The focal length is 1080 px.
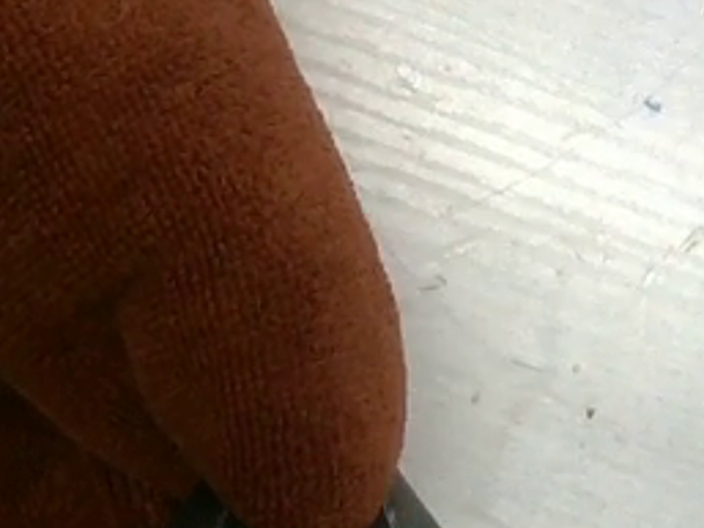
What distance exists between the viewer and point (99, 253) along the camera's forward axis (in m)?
0.121

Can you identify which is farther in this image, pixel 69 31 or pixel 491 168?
pixel 491 168

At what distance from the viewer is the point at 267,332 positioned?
119 mm

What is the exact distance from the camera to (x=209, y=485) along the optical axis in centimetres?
12.6

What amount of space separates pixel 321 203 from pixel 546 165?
0.057 metres

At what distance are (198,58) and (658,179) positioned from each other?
8.2 cm

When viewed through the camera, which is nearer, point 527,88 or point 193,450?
point 193,450

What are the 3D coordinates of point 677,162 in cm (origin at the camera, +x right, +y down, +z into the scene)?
(5.1, -1.6, 17.2)

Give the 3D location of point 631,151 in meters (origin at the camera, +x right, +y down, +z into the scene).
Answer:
(0.043, -0.017, 0.172)

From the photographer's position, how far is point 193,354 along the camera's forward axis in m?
0.119

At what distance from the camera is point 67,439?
0.463ft

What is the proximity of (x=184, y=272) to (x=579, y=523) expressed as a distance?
0.284 feet

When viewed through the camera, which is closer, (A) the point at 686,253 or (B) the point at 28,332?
(B) the point at 28,332

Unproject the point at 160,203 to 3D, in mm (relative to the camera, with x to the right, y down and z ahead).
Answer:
(-21, -6, 120)

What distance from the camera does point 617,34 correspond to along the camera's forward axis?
0.562 ft

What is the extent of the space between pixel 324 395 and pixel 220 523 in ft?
0.060

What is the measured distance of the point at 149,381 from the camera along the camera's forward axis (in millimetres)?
122

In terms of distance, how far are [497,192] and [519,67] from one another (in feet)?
0.064

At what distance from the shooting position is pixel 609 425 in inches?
6.77

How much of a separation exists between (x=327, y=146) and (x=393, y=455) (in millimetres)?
38

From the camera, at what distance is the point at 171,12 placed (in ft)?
0.411
